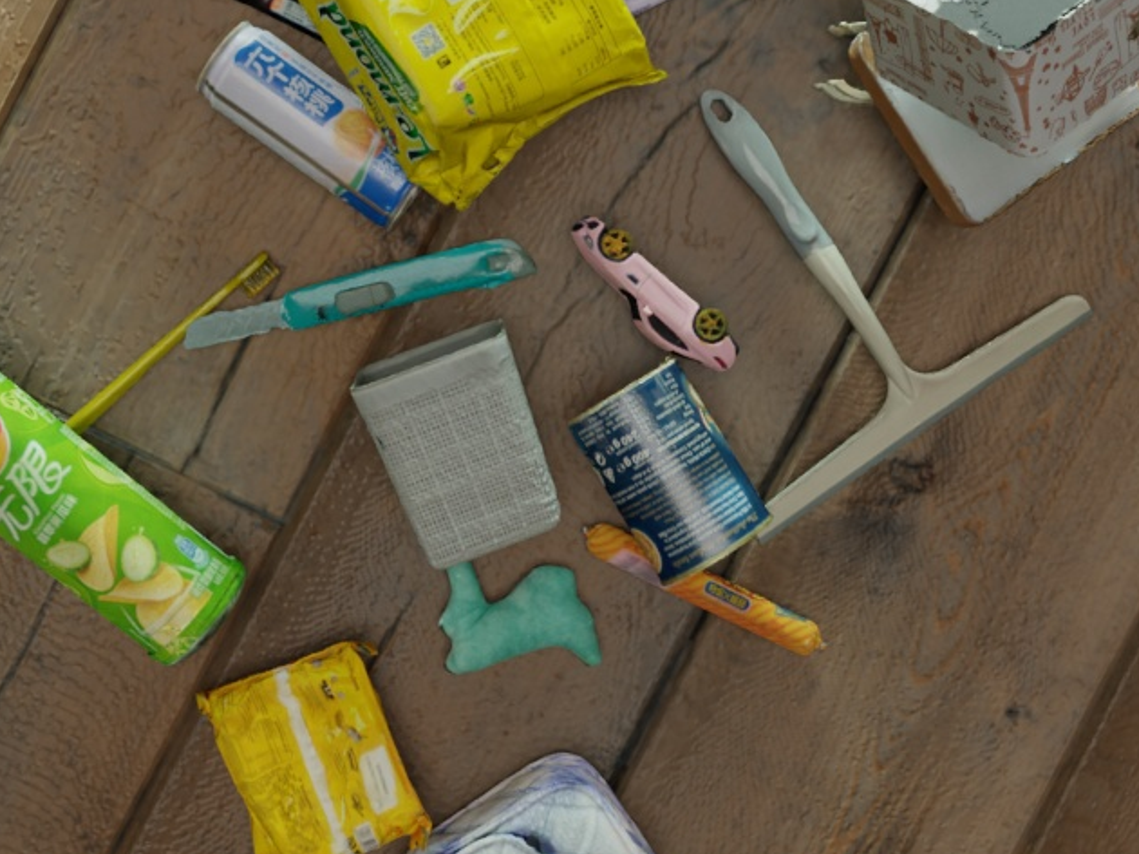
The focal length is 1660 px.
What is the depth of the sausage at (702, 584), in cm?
99.1
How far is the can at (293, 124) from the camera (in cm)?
94.1
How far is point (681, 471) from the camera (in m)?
0.91
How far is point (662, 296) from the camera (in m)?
0.94
